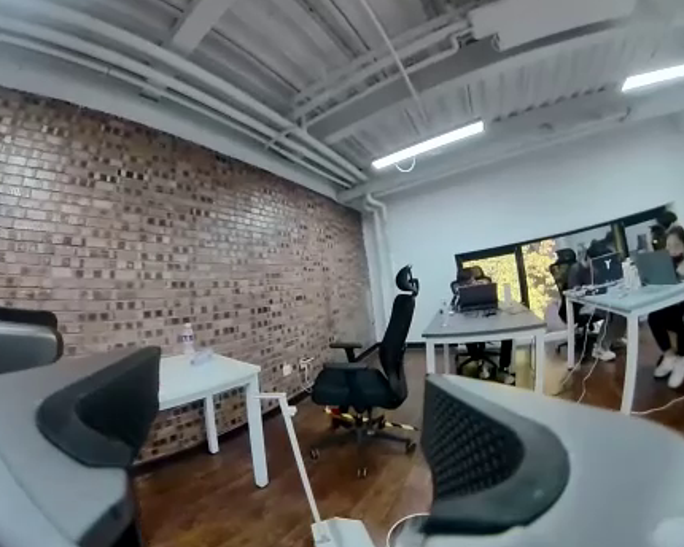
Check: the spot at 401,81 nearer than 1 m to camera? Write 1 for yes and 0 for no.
0
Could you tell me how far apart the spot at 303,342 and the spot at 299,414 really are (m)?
Around 0.69 m.
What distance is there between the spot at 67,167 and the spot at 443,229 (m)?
Around 4.17 m.
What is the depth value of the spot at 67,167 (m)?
Around 0.70 m.
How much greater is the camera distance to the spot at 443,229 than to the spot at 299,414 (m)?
Around 1.53 m.
